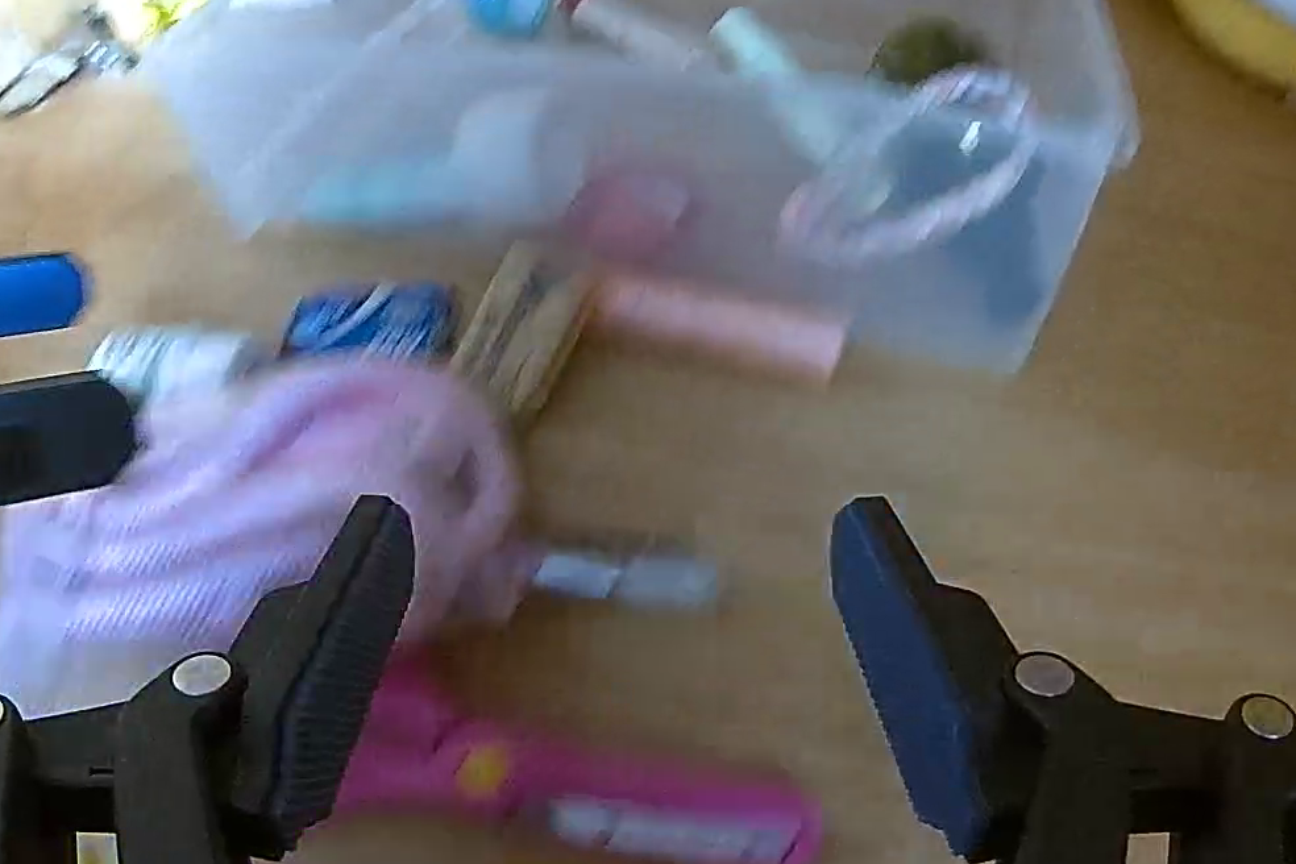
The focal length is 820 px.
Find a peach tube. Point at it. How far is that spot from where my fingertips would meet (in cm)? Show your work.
Where the fingertips would meet: pixel (622, 540), depth ≈ 12.9 cm
Peach tube: pixel (719, 336), depth ≈ 19.6 cm
Ahead = object depth - fingertip depth = 19.6 - 12.9 = 6.7 cm
Right of the fingertips ≈ 2.4 cm
Down from the fingertips ≈ -3.2 cm
Distance = sqrt(ahead^2 + right^2 + down^2) = sqrt(6.7^2 + 2.4^2 + (-3.2)^2) = 7.8 cm
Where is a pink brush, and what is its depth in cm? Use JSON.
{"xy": [607, 797], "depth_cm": 12.8}
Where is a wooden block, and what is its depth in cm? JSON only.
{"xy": [528, 336], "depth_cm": 19.3}
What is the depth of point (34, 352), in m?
0.24
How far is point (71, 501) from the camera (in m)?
0.15
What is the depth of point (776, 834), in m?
0.12
